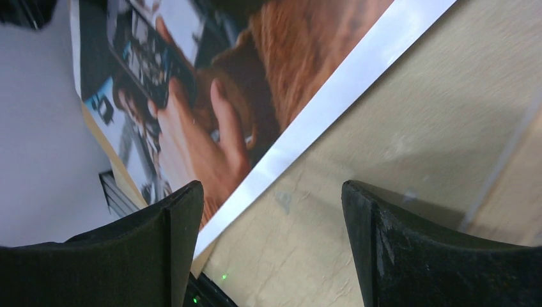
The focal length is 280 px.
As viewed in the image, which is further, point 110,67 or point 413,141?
point 110,67

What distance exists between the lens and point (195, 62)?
19.5 centimetres

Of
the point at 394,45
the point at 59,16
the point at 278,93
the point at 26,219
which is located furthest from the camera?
the point at 26,219

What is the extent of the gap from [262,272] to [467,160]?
0.190 meters

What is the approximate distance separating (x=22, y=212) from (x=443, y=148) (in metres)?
0.547

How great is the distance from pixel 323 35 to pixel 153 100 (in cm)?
18.6

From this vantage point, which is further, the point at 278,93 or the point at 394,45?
the point at 278,93

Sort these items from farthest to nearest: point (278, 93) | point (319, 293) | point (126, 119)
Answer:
point (126, 119) → point (319, 293) → point (278, 93)

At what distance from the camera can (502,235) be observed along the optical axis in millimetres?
111

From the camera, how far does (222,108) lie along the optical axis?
0.636ft

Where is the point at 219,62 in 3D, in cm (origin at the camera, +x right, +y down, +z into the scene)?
(-3.7, -6.2, 18.0)

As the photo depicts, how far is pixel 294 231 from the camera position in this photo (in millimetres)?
196

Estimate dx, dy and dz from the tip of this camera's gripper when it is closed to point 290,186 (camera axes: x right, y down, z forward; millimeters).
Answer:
(11, 3, 33)

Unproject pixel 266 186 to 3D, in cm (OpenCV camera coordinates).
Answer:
(-0.7, 2.0, 19.4)

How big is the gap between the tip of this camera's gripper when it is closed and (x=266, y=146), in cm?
3.8

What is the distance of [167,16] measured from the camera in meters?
0.199

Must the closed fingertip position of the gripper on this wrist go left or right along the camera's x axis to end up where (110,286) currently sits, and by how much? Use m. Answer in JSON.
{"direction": "left", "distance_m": 0.038}

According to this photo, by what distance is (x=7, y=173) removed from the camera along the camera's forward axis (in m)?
0.378

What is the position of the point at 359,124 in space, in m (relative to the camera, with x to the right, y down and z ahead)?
(0.040, -0.016, 0.135)

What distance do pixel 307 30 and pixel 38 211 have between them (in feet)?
1.665

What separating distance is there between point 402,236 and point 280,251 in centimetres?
14.8

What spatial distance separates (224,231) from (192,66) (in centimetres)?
15.2

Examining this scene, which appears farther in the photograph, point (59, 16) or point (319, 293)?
point (59, 16)

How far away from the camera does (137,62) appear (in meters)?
0.251

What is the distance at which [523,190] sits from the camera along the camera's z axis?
0.102m

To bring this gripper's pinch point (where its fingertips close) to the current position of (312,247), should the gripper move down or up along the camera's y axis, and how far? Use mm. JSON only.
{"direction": "down", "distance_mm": 46}

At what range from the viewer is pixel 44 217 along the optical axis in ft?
1.444
